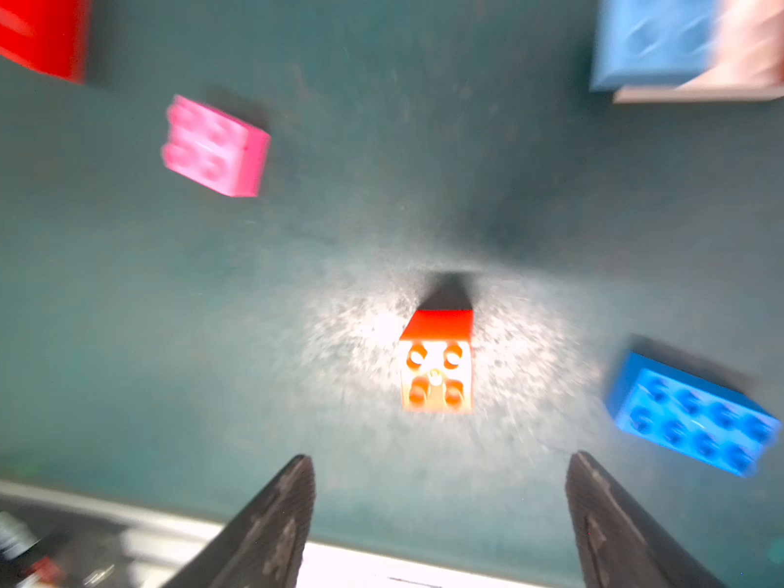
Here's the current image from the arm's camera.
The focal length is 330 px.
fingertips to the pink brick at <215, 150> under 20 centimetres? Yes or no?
yes
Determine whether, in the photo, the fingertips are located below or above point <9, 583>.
above
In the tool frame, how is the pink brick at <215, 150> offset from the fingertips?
left 10.9 centimetres, up 7.3 centimetres, forward 11.2 centimetres
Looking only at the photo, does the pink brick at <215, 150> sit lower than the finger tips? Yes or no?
no
